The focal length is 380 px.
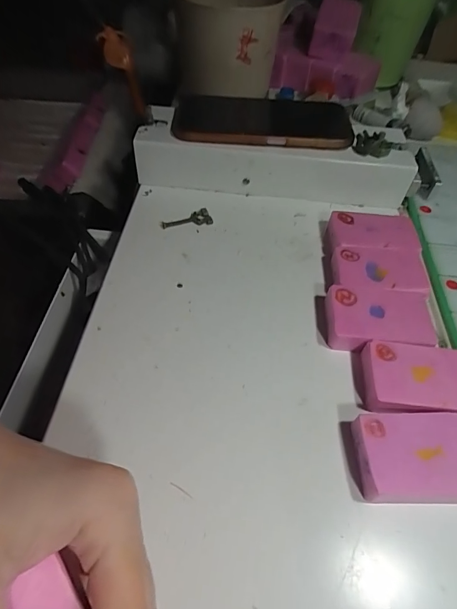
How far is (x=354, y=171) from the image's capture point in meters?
0.350

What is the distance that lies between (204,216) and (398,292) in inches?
6.88

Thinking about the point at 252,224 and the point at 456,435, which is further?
the point at 252,224

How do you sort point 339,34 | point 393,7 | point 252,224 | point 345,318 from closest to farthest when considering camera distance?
point 345,318
point 252,224
point 339,34
point 393,7

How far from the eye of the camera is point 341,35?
43.5cm

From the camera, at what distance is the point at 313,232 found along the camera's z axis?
13.64 inches

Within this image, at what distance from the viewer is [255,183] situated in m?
0.364

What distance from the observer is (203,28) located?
0.405m

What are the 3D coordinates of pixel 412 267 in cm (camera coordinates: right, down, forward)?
(14.4, -2.9, 29.9)

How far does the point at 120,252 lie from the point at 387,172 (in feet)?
0.820

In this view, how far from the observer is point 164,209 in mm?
360

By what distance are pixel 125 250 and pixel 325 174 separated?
19.4cm

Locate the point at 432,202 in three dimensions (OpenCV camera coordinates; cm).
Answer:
(19.9, -9.9, 37.2)

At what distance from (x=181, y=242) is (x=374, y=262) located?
0.521 ft

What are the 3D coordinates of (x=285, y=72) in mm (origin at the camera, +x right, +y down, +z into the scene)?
(69, -277, 458)

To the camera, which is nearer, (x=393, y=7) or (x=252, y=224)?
(x=252, y=224)

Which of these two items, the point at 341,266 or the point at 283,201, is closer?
the point at 341,266

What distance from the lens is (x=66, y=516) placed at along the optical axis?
12.2 cm

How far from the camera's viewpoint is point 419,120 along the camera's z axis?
0.457 metres

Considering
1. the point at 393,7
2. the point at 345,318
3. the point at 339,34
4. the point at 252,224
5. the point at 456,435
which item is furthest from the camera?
the point at 393,7

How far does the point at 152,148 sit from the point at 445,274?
276 millimetres

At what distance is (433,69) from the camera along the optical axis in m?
0.648

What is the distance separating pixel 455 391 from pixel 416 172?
0.690 feet
